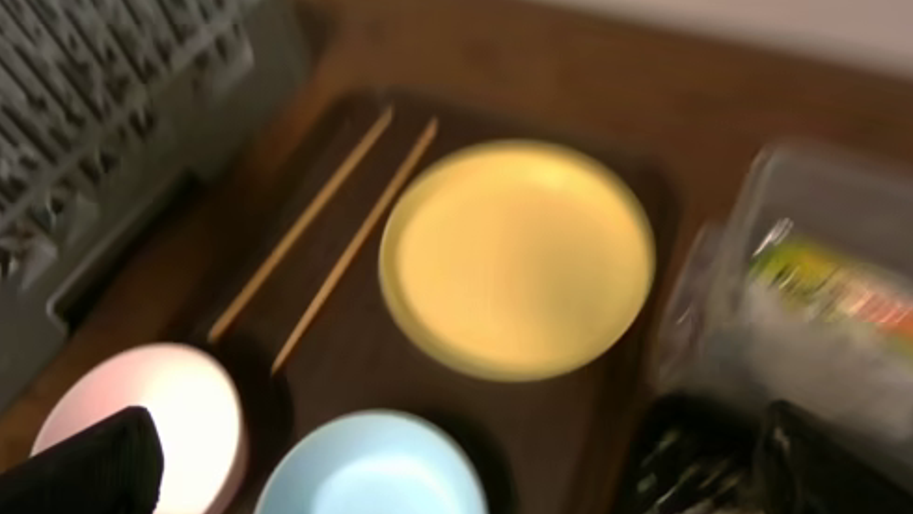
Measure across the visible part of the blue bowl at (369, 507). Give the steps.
Actual size ≈ 11.5 cm
Edges: (263, 493), (481, 493)
Size in the image = 481 - 263 = 218 px
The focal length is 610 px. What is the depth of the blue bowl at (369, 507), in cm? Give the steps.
Depth = focal length * actual size / size in the image = 610 * 11.5 / 218 = 32.2 cm
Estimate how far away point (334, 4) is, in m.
0.630
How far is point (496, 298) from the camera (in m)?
0.419
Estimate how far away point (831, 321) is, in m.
0.359
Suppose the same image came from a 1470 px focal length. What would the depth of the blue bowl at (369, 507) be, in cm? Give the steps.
Depth = focal length * actual size / size in the image = 1470 * 11.5 / 218 = 77.5 cm
